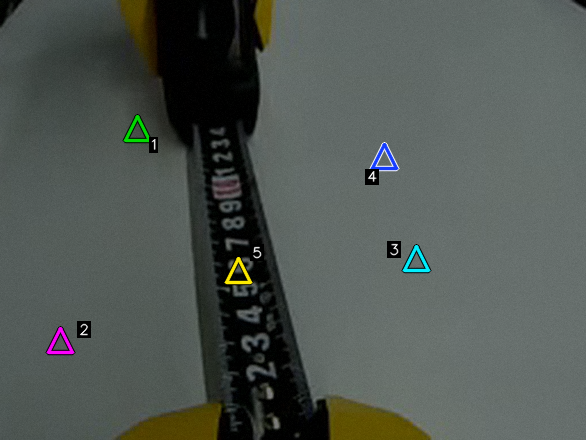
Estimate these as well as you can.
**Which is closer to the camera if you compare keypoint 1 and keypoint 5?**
Keypoint 5.

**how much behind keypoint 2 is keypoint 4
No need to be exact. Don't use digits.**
Seven centimetres.

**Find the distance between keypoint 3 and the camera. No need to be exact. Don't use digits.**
Seventeen centimetres.

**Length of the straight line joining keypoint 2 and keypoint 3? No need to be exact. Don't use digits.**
Thirteen centimetres.

